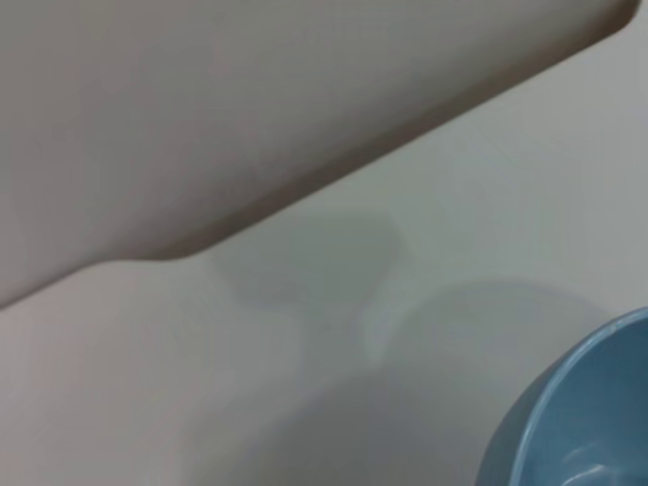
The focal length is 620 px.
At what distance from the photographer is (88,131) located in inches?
10.38

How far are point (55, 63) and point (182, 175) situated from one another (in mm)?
104

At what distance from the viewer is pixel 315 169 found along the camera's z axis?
1.278 feet

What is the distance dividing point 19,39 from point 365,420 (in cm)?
21.9

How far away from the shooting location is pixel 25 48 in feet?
0.710

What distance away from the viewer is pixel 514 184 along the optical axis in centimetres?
35.1

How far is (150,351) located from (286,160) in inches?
5.21

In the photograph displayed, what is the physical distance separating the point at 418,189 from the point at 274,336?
117 mm

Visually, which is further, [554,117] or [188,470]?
[554,117]

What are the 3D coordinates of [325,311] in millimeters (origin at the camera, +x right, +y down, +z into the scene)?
(4, 35, 326)

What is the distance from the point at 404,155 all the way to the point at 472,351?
12.0 centimetres

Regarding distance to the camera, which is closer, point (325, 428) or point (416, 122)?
point (325, 428)

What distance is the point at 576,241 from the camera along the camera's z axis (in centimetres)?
33.6

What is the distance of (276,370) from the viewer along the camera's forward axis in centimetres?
31.5

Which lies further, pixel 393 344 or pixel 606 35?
pixel 606 35

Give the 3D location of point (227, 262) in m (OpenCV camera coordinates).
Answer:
(-0.050, 0.009, 0.340)

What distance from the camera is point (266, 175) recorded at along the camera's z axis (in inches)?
14.38

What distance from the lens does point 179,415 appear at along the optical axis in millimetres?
308

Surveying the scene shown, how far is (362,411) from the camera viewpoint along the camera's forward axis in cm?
30.4

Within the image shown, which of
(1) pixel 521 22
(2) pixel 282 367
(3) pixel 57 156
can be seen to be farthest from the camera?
(1) pixel 521 22

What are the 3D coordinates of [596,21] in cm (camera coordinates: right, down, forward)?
(19.1, -15.3, 42.6)

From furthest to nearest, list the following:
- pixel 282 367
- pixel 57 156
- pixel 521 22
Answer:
pixel 521 22, pixel 282 367, pixel 57 156

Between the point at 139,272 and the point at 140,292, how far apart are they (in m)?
0.011
